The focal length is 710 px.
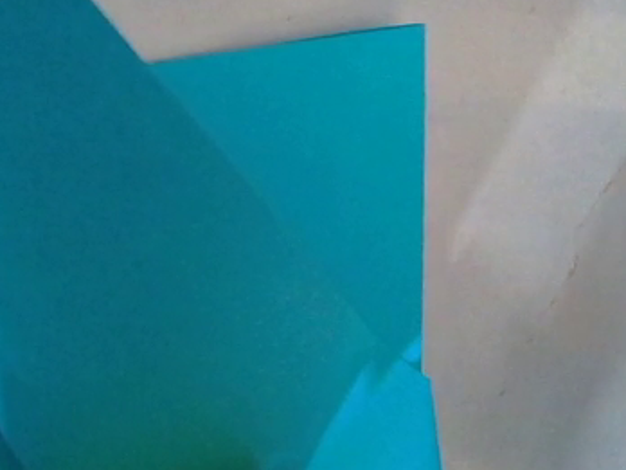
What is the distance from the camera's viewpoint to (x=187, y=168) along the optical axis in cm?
7.2

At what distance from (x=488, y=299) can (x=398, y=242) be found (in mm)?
33

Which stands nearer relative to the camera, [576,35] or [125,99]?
[125,99]

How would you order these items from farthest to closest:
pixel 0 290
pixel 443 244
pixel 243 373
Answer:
pixel 443 244
pixel 243 373
pixel 0 290

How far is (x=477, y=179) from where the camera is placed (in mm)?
117

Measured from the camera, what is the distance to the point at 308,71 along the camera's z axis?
0.276 feet

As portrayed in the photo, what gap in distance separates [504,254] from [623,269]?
0.058 meters

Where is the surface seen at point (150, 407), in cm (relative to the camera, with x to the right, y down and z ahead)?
(-1.7, 1.9, 7.5)

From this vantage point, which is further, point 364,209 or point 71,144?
point 364,209

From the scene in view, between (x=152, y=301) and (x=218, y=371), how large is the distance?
0.043 ft

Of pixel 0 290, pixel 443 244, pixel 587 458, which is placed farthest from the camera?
pixel 587 458

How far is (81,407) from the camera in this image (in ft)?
0.227

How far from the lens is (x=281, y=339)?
0.282ft

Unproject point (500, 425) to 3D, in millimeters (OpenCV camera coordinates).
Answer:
(37, 38, 142)

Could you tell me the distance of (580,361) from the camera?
0.164 metres

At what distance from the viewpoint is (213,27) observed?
2.93 inches

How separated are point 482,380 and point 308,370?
54 mm

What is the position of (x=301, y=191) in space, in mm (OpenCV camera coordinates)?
(-1, -5, 86)

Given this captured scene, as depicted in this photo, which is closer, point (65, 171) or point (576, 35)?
point (65, 171)

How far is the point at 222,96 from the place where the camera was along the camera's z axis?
76mm

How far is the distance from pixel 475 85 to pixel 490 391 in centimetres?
5.9

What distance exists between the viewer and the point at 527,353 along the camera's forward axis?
0.473ft
